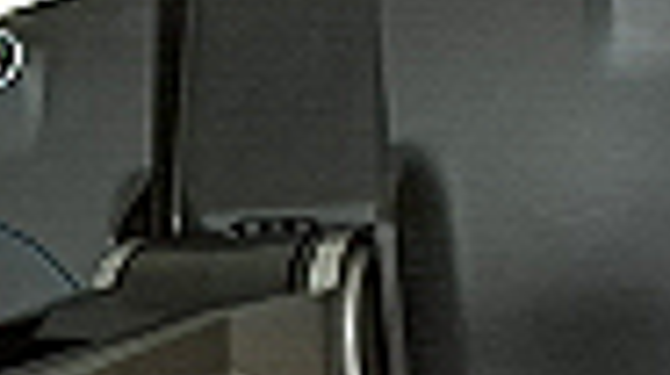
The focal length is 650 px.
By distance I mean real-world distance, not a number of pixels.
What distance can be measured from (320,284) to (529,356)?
13.8cm

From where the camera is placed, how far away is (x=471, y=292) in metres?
0.420

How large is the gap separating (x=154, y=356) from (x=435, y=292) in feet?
0.731

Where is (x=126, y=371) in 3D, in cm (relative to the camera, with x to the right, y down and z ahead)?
(-7.3, 6.4, 22.4)

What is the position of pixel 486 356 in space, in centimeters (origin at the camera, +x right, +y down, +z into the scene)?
(8.8, 10.0, 41.5)

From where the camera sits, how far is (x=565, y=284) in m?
0.410

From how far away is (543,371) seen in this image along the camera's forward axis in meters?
0.408

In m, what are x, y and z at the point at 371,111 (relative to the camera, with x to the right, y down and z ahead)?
(0.025, -0.056, 0.483)

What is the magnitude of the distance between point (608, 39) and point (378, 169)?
165mm

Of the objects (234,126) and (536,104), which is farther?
(234,126)

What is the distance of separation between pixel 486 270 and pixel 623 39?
160 millimetres

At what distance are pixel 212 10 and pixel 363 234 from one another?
0.273 metres

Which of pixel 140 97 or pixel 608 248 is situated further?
pixel 140 97

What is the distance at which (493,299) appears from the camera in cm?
41.7

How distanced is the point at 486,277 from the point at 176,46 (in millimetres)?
312

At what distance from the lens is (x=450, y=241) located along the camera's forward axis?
0.426 meters

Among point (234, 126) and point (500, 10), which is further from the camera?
point (234, 126)

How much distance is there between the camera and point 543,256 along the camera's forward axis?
1.360 ft

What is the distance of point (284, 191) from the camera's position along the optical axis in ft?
1.633

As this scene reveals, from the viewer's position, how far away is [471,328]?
16.46 inches

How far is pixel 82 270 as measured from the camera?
0.516 meters
